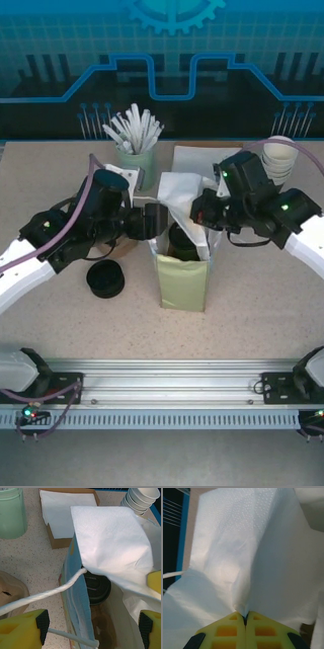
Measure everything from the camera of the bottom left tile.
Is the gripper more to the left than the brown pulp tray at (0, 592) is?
Nope.
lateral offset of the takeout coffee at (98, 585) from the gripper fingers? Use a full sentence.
Laterally, the takeout coffee at (98, 585) lies away from the gripper tips by 1.0 centimeters to the right.
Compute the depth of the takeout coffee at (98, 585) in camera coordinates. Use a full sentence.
From the lens, the takeout coffee at (98, 585) is about 26.7 centimeters away.
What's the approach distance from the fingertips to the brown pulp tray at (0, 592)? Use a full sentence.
The along-axis distance from the fingertips to the brown pulp tray at (0, 592) works out to 15.8 centimeters.
